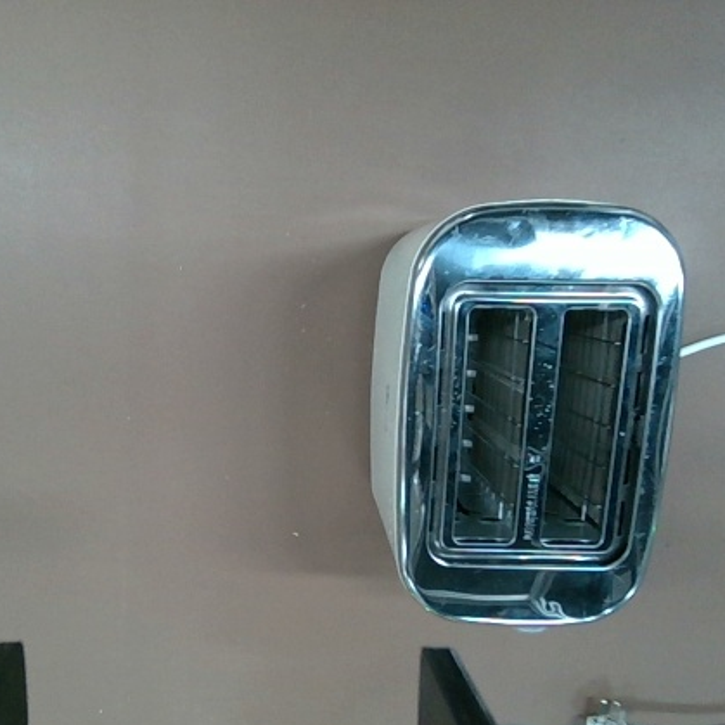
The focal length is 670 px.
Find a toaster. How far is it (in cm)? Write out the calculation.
Position in the image: (535, 435)
Endpoints: (508, 621), (536, 201)
Span in the image = sqrt((536 - 508)^2 + (621 - 201)^2) = 421 px
Real span: about 24.3 cm
Depth = focal length * real span / span in the image = 670 * 24.3 / 421 = 38.7 cm
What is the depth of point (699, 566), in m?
0.580
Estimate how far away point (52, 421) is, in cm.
57.8
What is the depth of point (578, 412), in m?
0.421
